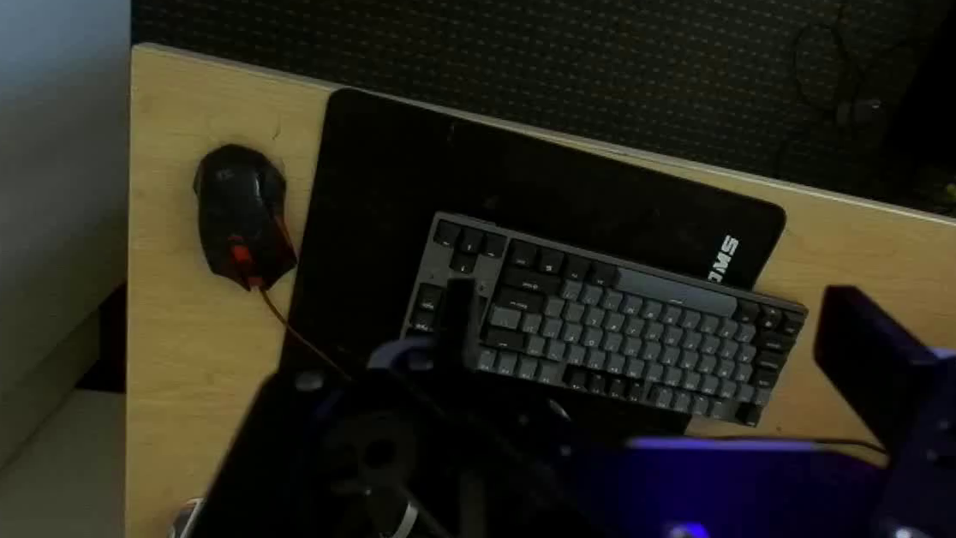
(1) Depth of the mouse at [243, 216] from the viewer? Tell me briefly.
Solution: The distance from the camera to the mouse at [243, 216] is 475 mm.
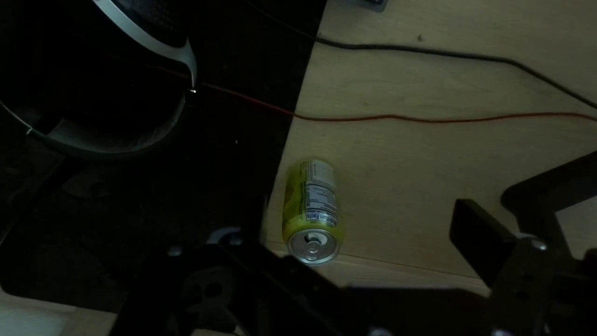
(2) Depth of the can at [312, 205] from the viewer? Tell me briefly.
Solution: The distance from the camera to the can at [312, 205] is 355 mm.
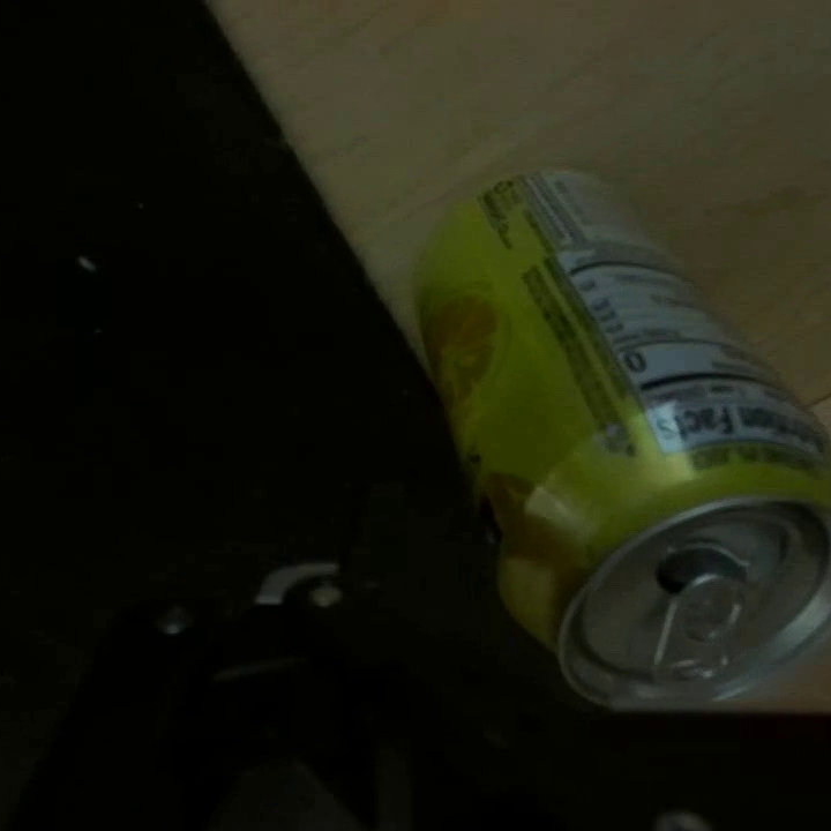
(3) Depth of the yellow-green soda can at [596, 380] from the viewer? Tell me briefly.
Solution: The distance from the camera to the yellow-green soda can at [596, 380] is 146 mm.
